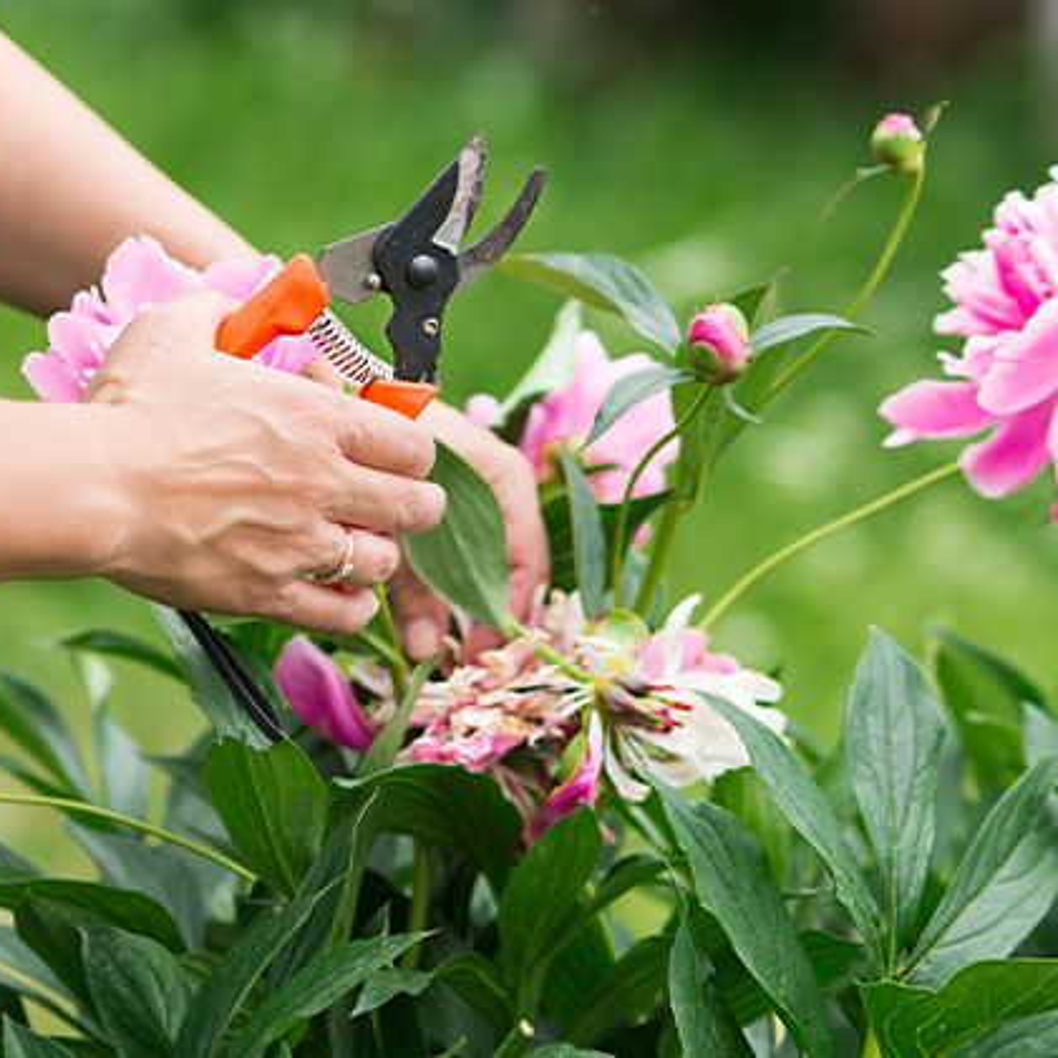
[request] How far does the pruning shears at (411, 326) sit from the green leaf at (895, 769) (metres)? No need to be exact. Leave out the unit.
[reply] 0.2
[request] The green leaf at (895, 769): more than 2 metres from the lens or not?
[reply] No.
[request] Tell me the distance from the viewpoint to the surface at (557, 658). (in metres) No need to be exact. Leave out the unit.
[reply] 1.3
